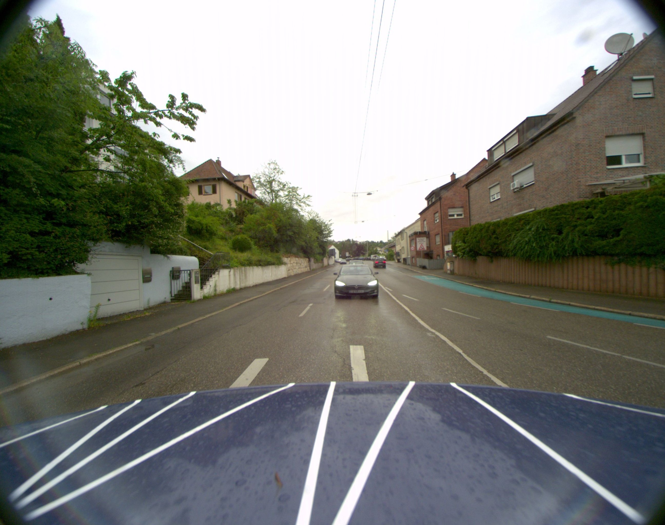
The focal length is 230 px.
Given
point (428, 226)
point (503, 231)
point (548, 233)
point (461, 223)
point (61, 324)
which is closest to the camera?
point (61, 324)

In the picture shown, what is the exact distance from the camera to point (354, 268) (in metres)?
12.0

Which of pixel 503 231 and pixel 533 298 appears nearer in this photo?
pixel 533 298

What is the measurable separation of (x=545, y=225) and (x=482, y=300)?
16.5 ft

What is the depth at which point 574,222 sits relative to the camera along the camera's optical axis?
1016cm

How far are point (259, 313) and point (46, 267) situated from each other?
17.3 feet

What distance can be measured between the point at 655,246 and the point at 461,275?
11.3 meters

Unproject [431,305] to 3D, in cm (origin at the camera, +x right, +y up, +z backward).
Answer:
(365, -151, -876)

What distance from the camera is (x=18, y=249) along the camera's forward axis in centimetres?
491

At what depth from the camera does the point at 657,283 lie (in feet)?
27.9

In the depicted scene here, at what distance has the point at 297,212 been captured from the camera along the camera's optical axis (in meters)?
29.5

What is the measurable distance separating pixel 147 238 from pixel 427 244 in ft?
107

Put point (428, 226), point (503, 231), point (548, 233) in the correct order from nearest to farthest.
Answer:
point (548, 233), point (503, 231), point (428, 226)

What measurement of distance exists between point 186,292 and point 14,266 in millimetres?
6175

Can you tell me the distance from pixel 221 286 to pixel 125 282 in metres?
4.52

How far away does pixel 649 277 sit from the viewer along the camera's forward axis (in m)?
8.67

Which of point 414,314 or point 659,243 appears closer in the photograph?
point 414,314

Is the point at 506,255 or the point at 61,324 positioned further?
the point at 506,255

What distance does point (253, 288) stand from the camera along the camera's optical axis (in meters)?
16.4

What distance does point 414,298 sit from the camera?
10313 millimetres

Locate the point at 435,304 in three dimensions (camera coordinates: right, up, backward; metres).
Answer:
(3.91, -1.50, -8.95)

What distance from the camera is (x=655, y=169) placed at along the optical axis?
1156cm

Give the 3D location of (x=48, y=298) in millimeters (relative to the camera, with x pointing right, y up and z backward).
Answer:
(-6745, -791, -5510)
